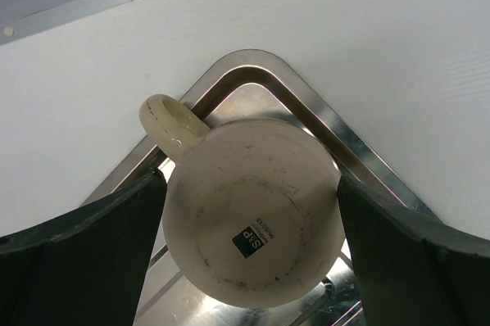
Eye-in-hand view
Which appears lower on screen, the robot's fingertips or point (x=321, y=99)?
the robot's fingertips
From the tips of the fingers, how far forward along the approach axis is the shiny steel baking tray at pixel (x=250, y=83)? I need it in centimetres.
9.1 cm
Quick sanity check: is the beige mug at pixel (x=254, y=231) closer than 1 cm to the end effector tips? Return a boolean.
false
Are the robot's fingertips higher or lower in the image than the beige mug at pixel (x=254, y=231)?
higher
